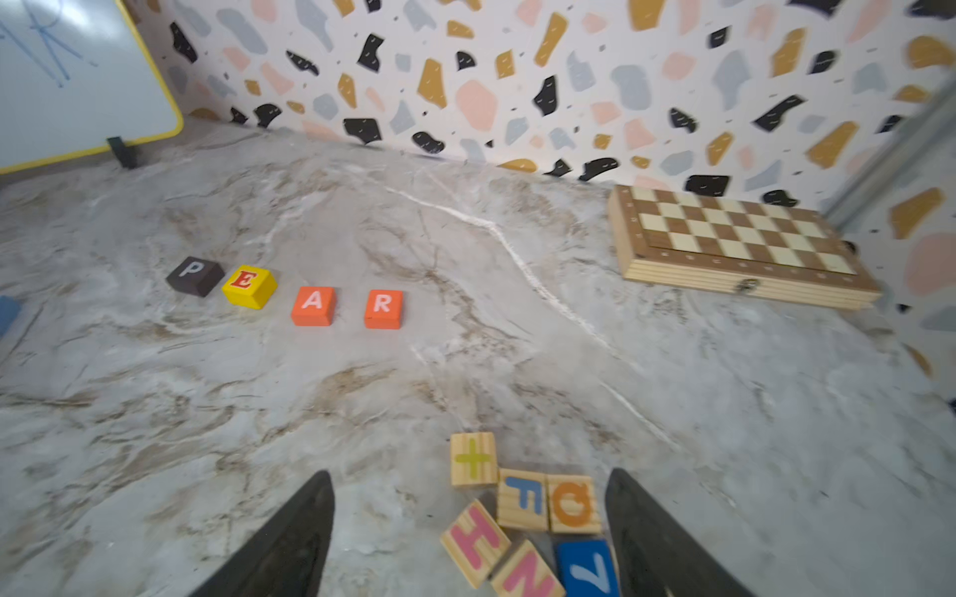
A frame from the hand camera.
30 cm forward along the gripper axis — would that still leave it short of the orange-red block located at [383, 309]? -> No.
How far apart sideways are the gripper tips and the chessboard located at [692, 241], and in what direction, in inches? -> 8.9 in to the right, roughly.
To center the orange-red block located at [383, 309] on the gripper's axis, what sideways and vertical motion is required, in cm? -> To center the orange-red block located at [383, 309] on the tool axis, the gripper moves 7.7 cm to the left and 4.9 cm down.
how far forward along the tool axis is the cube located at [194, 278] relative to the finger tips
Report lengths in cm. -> About 20.2 cm, forward only.
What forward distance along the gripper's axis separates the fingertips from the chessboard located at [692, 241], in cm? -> 27.0 cm or so.
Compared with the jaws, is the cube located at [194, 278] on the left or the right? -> I'm going with left.
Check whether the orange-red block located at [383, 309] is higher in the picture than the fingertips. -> Yes.
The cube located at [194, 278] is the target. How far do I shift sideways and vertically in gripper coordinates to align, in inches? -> The alignment correction needed for the cube located at [194, 278] in the gripper frame is 9.6 in to the left and 1.1 in down.
